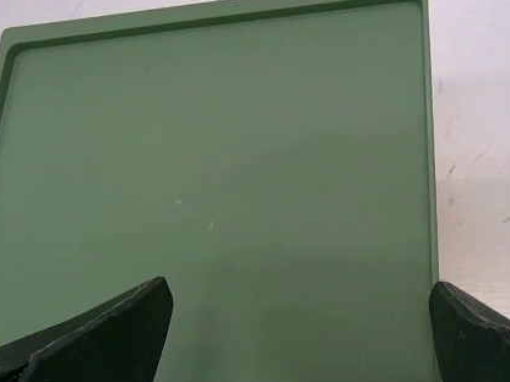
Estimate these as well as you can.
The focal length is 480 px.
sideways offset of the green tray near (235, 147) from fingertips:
Left 2.6 centimetres
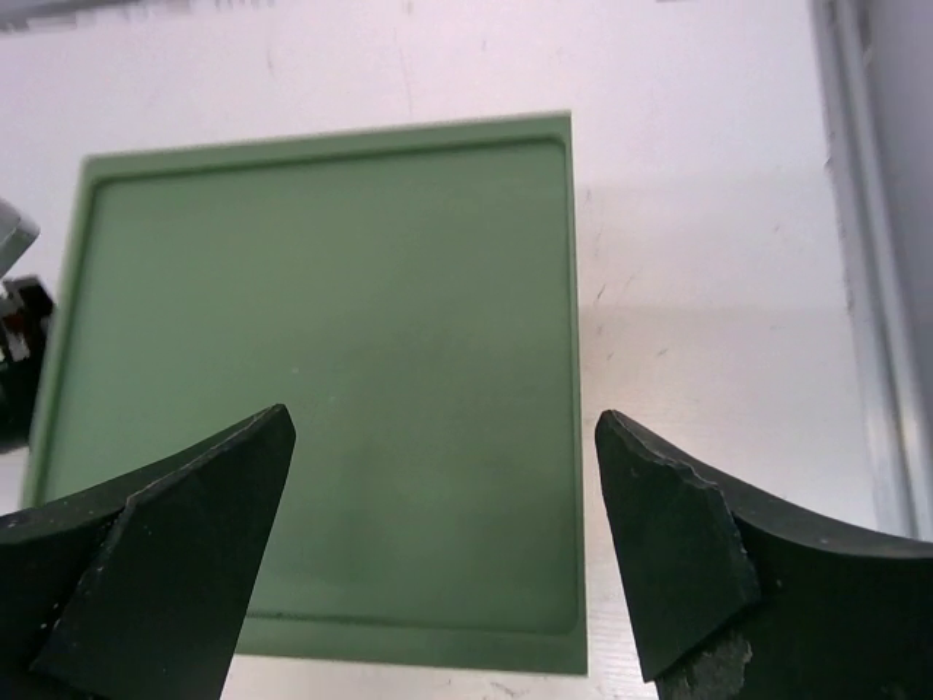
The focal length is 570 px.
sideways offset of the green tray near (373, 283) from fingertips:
Left 2.7 centimetres
